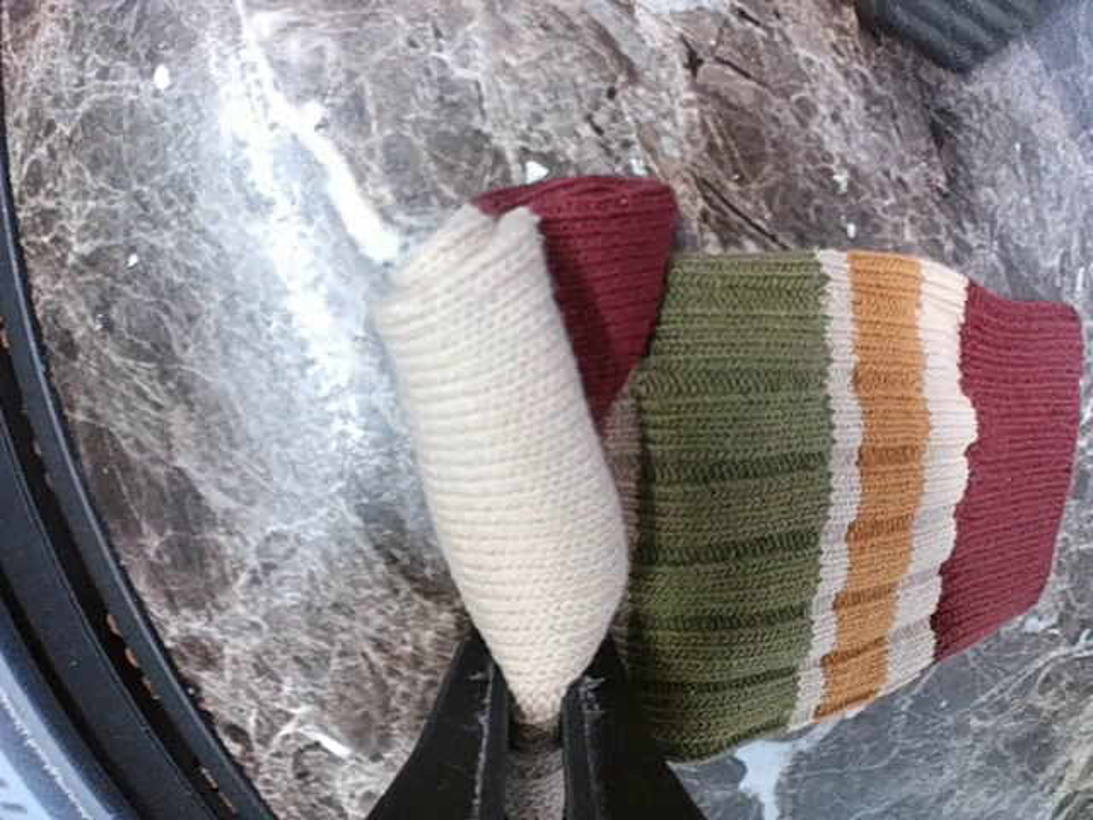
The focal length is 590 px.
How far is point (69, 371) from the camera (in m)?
0.09
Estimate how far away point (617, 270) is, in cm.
7.3
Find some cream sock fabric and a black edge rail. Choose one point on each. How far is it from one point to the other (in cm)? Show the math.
Cream sock fabric: pixel (521, 494), depth: about 6.2 cm
Black edge rail: pixel (65, 579), depth: about 9.6 cm
Gap across the image: about 10.3 cm
Depth gap = 9.6 - 6.2 = 3.4 cm
Total distance = sqrt(gap across the image^2 + depth gap^2) = sqrt(10.3^2 + 3.4^2) = 10.8 cm
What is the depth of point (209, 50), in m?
0.08
